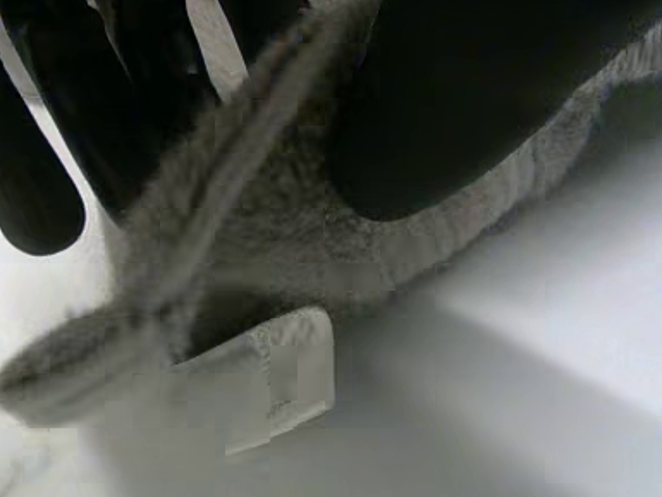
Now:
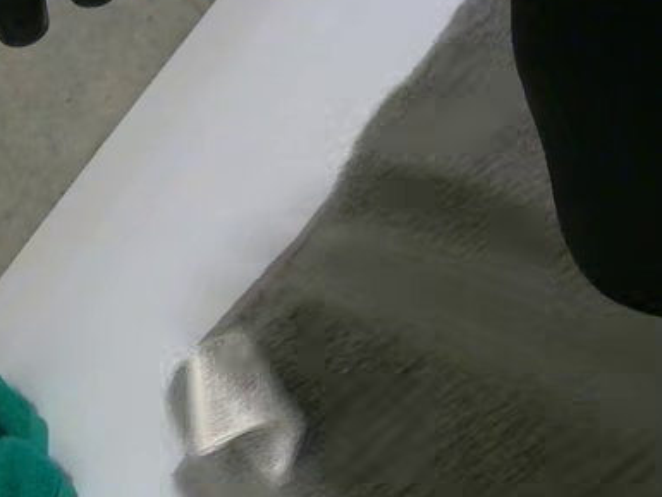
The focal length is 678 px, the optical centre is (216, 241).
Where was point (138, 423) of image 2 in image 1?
out of view
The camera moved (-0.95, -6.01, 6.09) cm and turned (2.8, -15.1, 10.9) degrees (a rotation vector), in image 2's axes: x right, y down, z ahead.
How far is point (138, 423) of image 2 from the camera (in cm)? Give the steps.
Same point in image 1: out of view, so can't triangulate
Depth ≈ 28.2 cm
